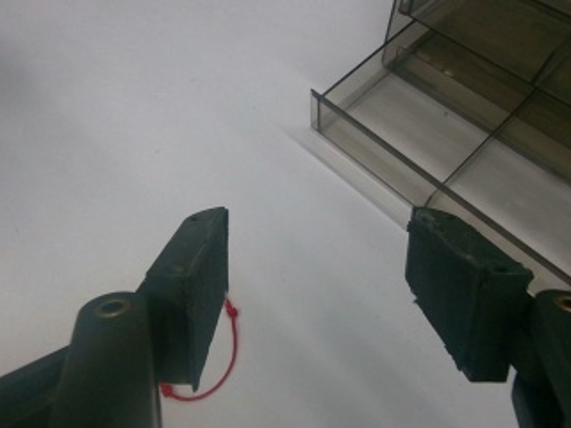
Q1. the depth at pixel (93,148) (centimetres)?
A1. 22.2cm.

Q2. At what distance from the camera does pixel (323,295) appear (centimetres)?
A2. 17.9cm.

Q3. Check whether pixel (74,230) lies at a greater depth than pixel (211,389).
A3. Yep.

